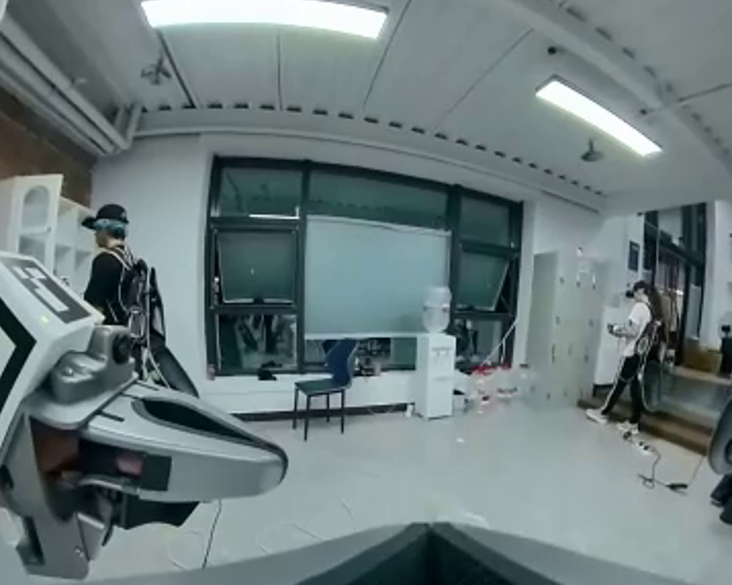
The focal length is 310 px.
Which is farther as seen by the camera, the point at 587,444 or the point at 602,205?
the point at 602,205

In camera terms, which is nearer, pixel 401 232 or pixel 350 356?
pixel 350 356

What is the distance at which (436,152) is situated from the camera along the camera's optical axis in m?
3.137

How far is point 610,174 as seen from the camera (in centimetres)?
298.5

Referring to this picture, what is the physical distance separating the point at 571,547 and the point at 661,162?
12.039 feet

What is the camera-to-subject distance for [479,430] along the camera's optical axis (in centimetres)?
243.0

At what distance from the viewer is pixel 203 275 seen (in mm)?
2985

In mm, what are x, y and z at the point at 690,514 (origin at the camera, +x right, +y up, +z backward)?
(1873, -1192, -851)

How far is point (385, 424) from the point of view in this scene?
266.3cm

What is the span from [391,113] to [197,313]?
252.2 centimetres

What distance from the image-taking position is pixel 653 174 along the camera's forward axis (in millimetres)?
2600

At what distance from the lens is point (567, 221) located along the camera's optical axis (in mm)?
3536

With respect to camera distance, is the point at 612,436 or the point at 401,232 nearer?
the point at 612,436

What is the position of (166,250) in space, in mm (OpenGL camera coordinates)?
(-1832, 450, -2774)

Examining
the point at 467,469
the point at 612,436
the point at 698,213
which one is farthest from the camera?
the point at 698,213

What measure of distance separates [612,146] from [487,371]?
2.676 metres

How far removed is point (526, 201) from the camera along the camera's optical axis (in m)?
3.659

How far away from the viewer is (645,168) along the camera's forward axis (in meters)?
2.571

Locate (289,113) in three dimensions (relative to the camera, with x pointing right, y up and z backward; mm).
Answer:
(-748, 1687, -2885)

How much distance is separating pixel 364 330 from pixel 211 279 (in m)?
1.641

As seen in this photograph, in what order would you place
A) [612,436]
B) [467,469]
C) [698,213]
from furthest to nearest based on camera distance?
1. [698,213]
2. [612,436]
3. [467,469]

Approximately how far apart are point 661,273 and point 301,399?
6.112 m

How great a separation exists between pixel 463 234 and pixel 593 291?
1.719 meters
